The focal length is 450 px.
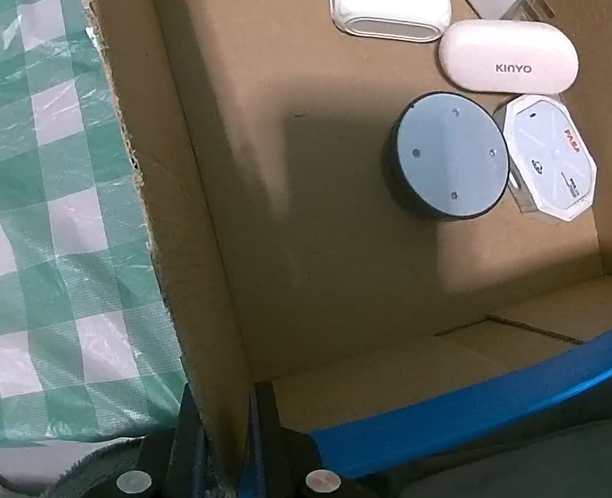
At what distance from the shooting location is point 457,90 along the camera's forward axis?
221 millimetres

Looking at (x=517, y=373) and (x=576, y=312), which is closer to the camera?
(x=517, y=373)

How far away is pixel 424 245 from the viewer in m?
0.216

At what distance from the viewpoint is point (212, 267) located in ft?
0.554

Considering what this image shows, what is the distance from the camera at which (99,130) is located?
0.696 feet

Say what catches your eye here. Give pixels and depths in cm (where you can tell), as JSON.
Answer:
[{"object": "round puck", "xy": [450, 166], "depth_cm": 19.0}, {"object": "KINYO case", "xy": [508, 57], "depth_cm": 19.3}, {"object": "cardboard box", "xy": [200, 242]}]

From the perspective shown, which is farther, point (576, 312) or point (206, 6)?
point (206, 6)

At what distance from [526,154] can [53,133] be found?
0.814 feet

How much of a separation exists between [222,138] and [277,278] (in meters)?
0.073

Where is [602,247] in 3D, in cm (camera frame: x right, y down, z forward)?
(17.9, -0.4, 22.3)

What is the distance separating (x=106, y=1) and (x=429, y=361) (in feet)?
0.557

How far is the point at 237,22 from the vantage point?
212 millimetres

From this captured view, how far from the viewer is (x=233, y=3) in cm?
21.2

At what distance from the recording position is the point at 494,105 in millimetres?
221

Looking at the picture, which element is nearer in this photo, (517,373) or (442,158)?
(517,373)

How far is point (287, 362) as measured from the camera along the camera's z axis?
0.205 m

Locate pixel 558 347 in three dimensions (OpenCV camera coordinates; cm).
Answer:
(9.1, 3.2, 13.7)

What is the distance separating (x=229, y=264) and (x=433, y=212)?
0.098 m
